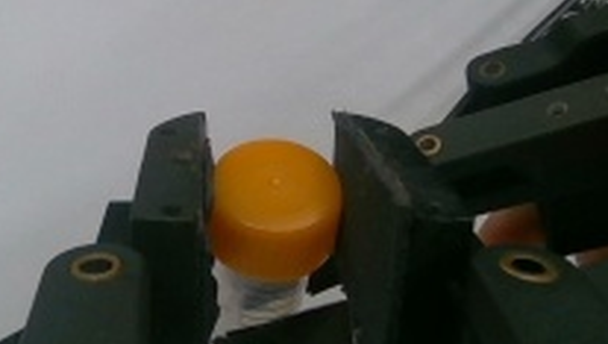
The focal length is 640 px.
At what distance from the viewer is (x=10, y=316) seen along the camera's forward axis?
0.777ft

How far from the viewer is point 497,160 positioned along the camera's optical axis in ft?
0.406

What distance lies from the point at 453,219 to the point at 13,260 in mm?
227

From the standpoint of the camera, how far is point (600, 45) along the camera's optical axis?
0.133 m

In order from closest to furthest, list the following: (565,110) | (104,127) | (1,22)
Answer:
(565,110), (104,127), (1,22)

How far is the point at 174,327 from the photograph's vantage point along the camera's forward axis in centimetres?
7.9

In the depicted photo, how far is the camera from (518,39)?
17.50 inches

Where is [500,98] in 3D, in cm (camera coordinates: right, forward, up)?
(3.8, 13.4, 1.5)

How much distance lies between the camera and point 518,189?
0.130 metres

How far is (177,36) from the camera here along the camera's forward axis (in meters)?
0.377

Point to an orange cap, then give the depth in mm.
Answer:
(277, 207), 94 mm

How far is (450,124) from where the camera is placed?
128mm

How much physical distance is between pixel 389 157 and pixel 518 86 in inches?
2.20

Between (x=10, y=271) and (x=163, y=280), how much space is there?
20.4cm

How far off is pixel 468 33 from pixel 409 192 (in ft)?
1.262

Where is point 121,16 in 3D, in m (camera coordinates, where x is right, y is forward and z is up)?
(-0.112, 0.379, 0.096)

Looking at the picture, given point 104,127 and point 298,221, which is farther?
point 104,127

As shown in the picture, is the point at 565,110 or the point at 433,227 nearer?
the point at 433,227
